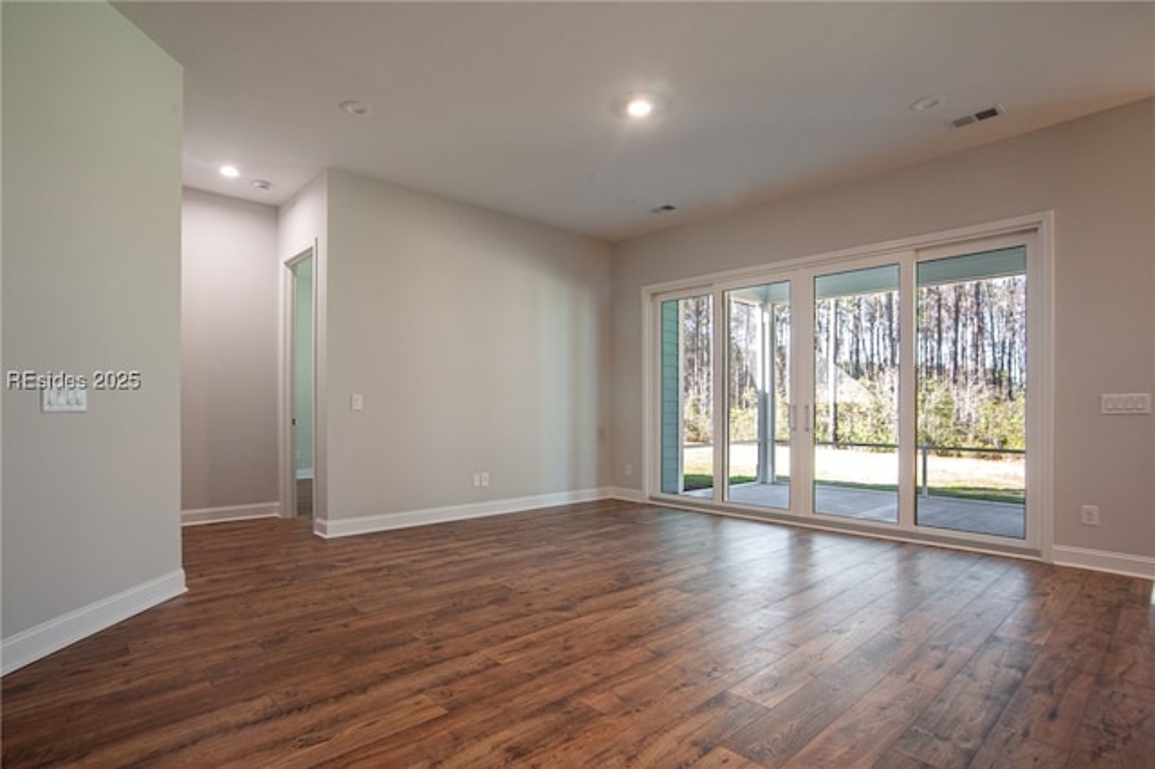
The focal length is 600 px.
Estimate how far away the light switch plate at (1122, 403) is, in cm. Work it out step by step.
Opposite edges: (1099, 403), (1151, 403)
Real size ~ 32.9 cm
Size in pixels = 1151 - 1099 = 52 px
Distance from the camera = focal length * real size / size in pixels = 600 * 32.9 / 52 = 379.6 cm
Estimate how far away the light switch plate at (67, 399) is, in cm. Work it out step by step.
Opposite edges: (41, 400), (87, 399)
Real size ~ 20.4 cm
Size in pixels = sqrt((87 - 41)**2 + (400 - 399)**2) = 46 px
Distance from the camera = focal length * real size / size in pixels = 600 * 20.4 / 46 = 266.1 cm
